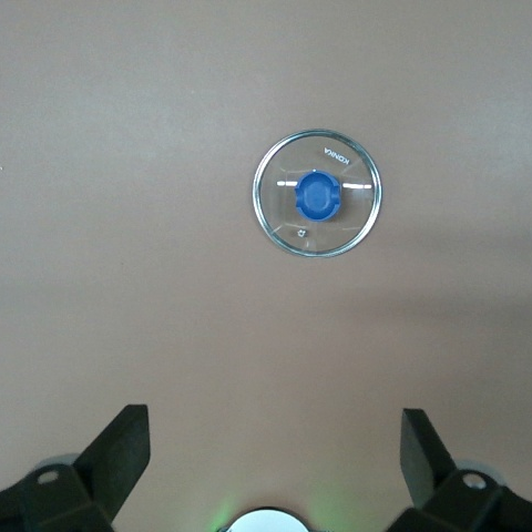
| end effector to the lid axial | 37.8 cm |
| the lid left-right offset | right by 2.9 cm |
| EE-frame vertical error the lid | up by 12.4 cm |
